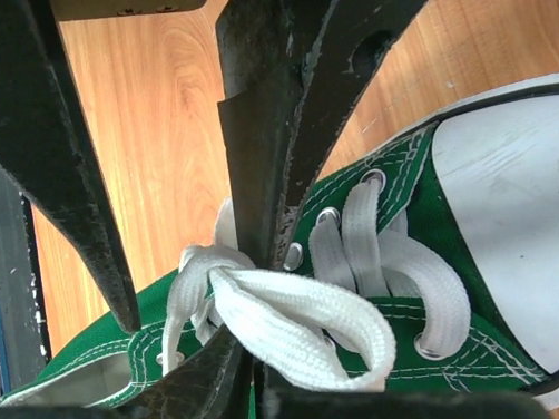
### From the camera's viewpoint, on which side of the shoe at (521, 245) is the white shoelace located: left or right?
left

### To move the view from the white shoelace over to the shoe, should the frame pan left or right?
right

